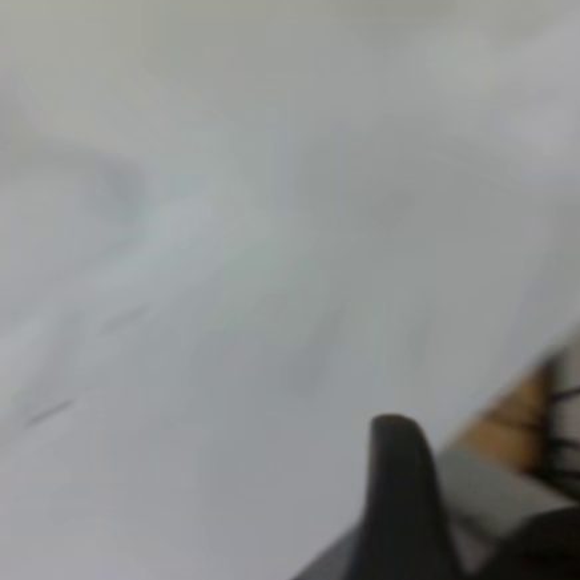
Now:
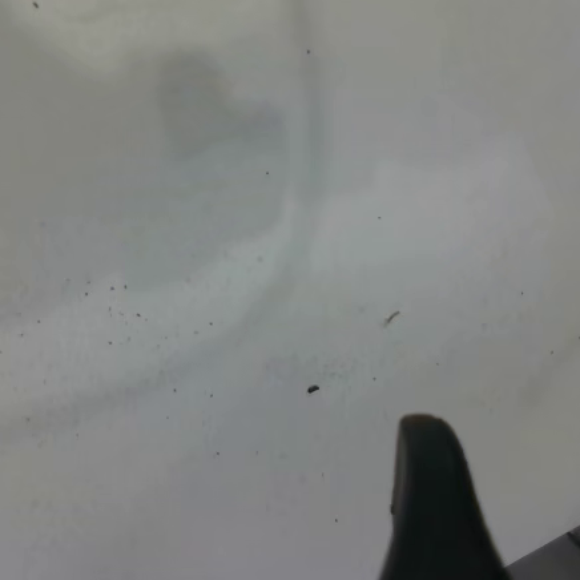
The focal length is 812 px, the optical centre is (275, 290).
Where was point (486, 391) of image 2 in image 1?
[246, 381]
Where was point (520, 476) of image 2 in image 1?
[304, 461]
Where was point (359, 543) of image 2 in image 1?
[136, 575]
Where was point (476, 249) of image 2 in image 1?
[200, 229]
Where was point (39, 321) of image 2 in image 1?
out of view
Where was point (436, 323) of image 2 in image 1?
[172, 318]
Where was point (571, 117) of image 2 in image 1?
[274, 72]
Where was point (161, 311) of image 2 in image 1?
out of view
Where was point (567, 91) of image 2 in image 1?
[263, 43]
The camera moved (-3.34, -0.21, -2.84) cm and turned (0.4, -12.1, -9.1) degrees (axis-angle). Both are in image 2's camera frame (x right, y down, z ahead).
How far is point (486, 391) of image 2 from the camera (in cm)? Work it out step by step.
Match in image 1: (246, 381)
Lens distortion: small
With the camera's turn undone = (246, 381) rotated by (-0.4, 12.1, 9.1) degrees = (403, 396)
Disparity in x = 403 − 486 = -83 px
Pixels from centre = 403 − 275 = 128 px
Depth = (focal length × move right − pixels from centre × move ahead) / disparity = (812 × (-3.34) − 128 × (-2.84)) / (-83) = (-2712.08 − (-363.52)) / (-83) = -2348.56 / (-83) = 28.3 cm
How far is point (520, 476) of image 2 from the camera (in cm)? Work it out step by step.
Match in image 1: (304, 461)
Lens distortion: small
With the camera's turn undone = (304, 461) rotated by (-0.4, 12.1, 9.1) degrees = (450, 488)
Disparity in x = 450 − 520 = -70 px
Pixels from centre = 450 − 275 = 175 px
Depth = (focal length × move right − pixels from centre × move ahead) / disparity = (812 × (-3.34) − 175 × (-2.84)) / (-70) = (-2712.08 − (-497)) / (-70) = -2215.08 / (-70) = 31.6 cm
